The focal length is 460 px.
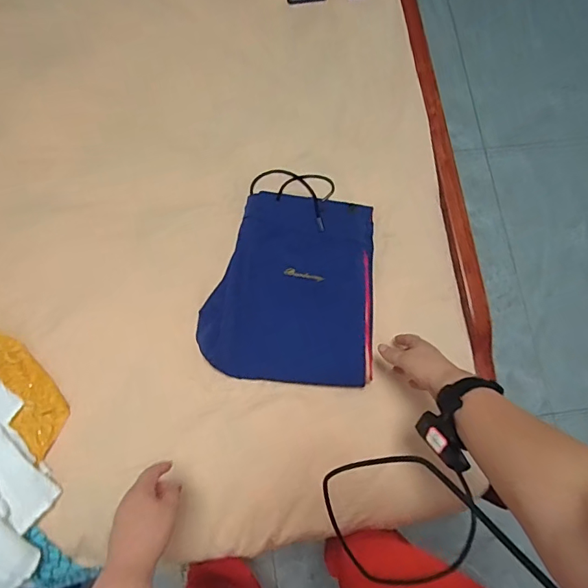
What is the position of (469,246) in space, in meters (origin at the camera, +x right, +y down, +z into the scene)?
(0.294, -0.081, 0.782)

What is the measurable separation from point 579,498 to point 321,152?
638 millimetres

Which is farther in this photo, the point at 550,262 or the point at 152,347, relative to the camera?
the point at 550,262

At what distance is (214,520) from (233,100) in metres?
0.709

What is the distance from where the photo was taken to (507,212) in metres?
1.404

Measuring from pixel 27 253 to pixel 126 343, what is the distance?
226 millimetres

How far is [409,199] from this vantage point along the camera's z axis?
80.5 centimetres

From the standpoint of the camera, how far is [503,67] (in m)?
1.535

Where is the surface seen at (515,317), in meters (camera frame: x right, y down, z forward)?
(0.611, 0.063, 1.298)

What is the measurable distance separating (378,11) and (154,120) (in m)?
0.488

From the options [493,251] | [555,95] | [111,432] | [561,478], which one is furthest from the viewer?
[555,95]

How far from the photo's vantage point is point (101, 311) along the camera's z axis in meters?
0.733

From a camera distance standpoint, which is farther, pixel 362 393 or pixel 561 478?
pixel 362 393

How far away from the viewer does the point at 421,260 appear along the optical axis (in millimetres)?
798

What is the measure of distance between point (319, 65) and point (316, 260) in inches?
16.54

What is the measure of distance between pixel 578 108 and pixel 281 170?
1261mm

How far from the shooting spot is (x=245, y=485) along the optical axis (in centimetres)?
70.6

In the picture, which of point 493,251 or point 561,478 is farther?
point 493,251

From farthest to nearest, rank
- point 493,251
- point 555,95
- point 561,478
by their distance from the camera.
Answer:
point 555,95 > point 493,251 > point 561,478

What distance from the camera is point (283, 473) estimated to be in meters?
0.711

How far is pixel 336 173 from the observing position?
804 millimetres

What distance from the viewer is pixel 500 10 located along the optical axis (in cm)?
161.2

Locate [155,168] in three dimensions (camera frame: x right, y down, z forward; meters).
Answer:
(-0.240, -0.217, 0.775)
